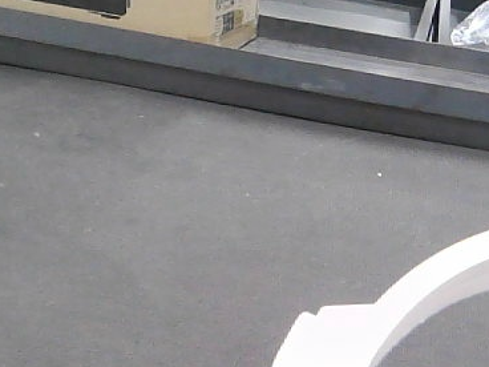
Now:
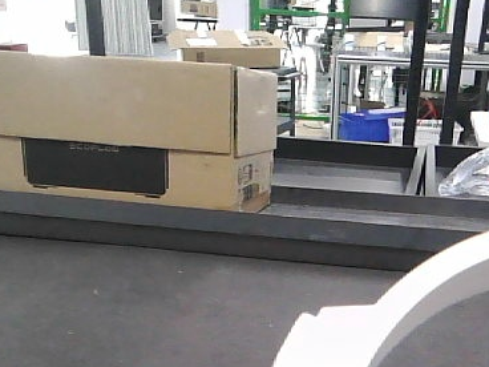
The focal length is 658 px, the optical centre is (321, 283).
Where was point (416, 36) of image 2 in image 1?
out of view
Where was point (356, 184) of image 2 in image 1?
[357, 22]
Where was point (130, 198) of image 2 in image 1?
[83, 17]
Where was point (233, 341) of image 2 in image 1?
[202, 211]
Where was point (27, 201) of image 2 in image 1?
out of view
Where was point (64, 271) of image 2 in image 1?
[0, 105]
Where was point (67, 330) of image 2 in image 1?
out of view
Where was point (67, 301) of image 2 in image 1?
[1, 143]
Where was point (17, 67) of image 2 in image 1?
out of view
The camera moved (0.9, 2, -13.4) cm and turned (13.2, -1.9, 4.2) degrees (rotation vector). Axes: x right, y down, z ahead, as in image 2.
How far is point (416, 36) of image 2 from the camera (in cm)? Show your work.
Match in image 1: out of view, so can't triangulate
Depth by eye: about 185.3 cm
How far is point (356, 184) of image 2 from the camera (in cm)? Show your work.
Match in image 1: (357, 22)
Lens distortion: small
Without the rotation = (357, 22) rotated by (-13.2, 1.9, -4.2) degrees = (363, 182)
Disparity in x = 363 - 356 = 7 px, too small to triangulate
Depth by eye: about 174.5 cm
